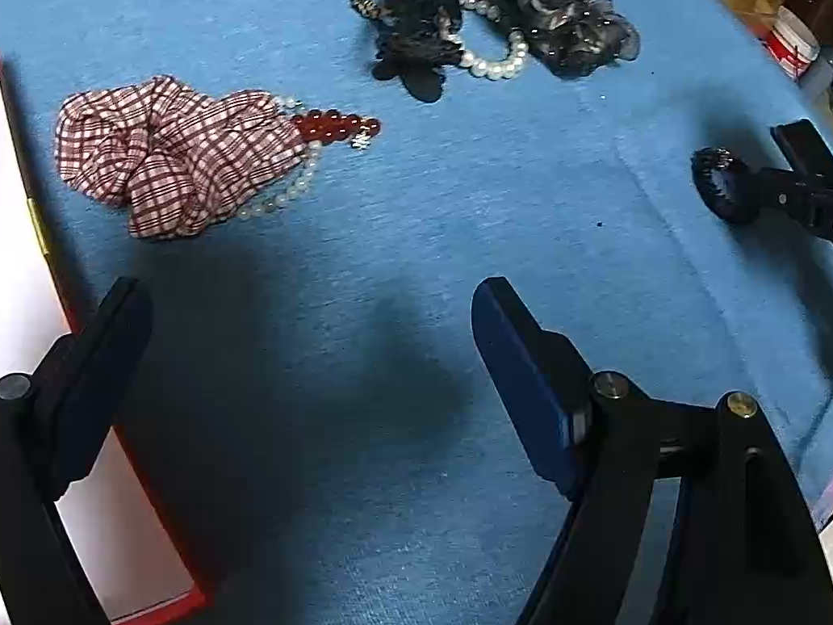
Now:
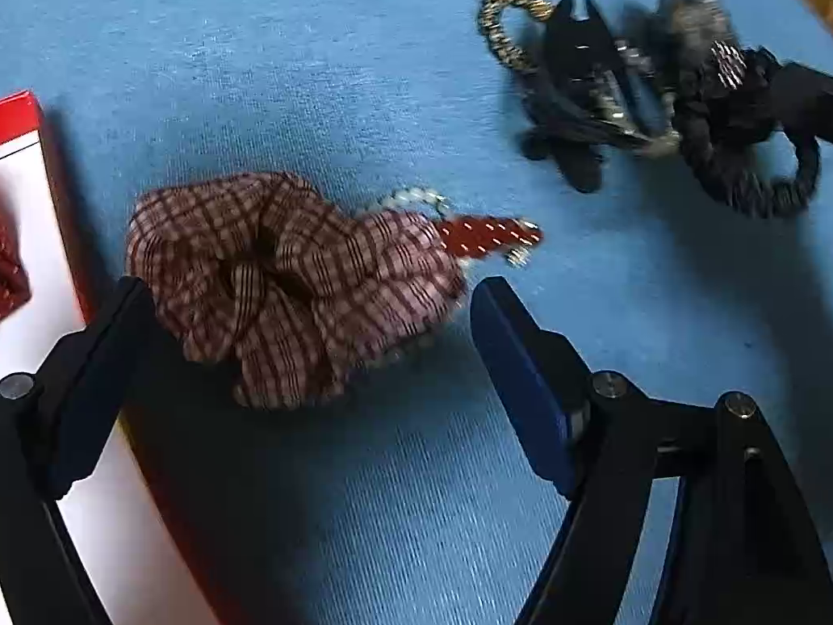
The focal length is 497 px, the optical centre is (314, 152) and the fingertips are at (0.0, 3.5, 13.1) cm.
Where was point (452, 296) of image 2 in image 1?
[297, 155]
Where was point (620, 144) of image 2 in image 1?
[456, 63]
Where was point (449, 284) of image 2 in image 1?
[291, 142]
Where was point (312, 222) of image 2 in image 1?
[189, 104]
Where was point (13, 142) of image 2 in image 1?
out of view
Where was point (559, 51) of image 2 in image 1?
out of view
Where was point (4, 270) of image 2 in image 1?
out of view
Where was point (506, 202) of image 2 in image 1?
[355, 107]
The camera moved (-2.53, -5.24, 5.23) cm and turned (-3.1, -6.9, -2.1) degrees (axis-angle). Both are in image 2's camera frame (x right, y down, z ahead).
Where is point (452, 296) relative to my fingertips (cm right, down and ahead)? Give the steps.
In image 1: (297, 155)
Lens distortion: small
Without the rotation = (297, 155) rotated by (3.1, 6.9, 2.1) degrees = (357, 129)
Shift in y = 129 - 296 = -167 px
Pixels from centre = 129 - 152 = -23 px
Depth = (focal length * move down - pixels from centre * move ahead) / shift = (497 * (-5.24) - (-23) * 5.23) / (-167) = (-2604.28 - (-120.29)) / (-167) = -2483.99 / (-167) = 14.9 cm
Right of the camera ≈ 4.4 cm
Down from the camera ≈ 4.6 cm
From the fingertips = (right, down, depth) - fingertips = (4.4, 4.6, 14.9) - (0.0, 3.5, 13.1) = (4.4, 1.1, 1.8) cm
Between the fingers? maybe
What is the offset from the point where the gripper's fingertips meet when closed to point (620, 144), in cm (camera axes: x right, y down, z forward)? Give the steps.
In image 1: (456, 63)
Lens distortion: significant, but it mostly cancels in the depth
Without the rotation = (456, 63) rotated by (3.1, 6.9, 2.1) degrees = (529, 37)
Shift in y = 37 - 144 = -107 px
Pixels from centre = 37 - 152 = -115 px
Depth = (focal length * move down - pixels from centre * move ahead) / shift = (497 * (-5.24) - (-115) * 5.23) / (-107) = (-2604.28 - (-601.45)) / (-107) = -2002.83 / (-107) = 18.7 cm
Right of the camera ≈ 13.4 cm
Down from the camera ≈ -0.4 cm
From the fingertips = (right, down, depth) - fingertips = (13.4, -0.4, 18.7) - (0.0, 3.5, 13.1) = (13.4, -3.9, 5.6) cm
Between the fingers? no
